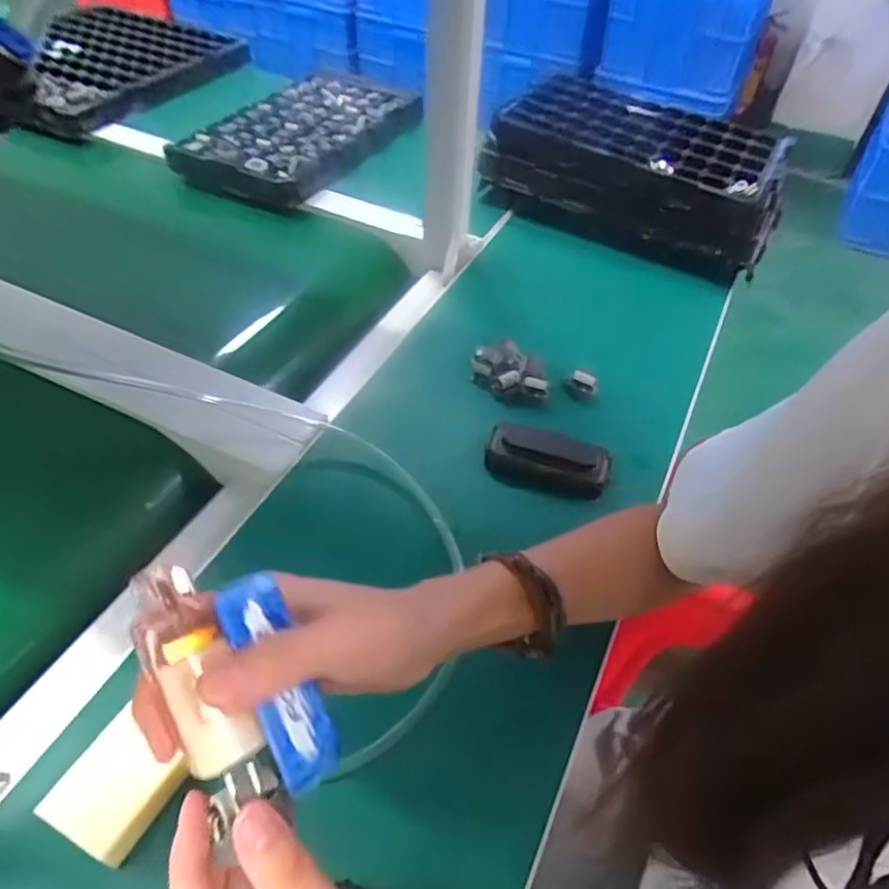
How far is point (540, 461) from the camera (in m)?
0.541
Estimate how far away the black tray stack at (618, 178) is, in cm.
82.6
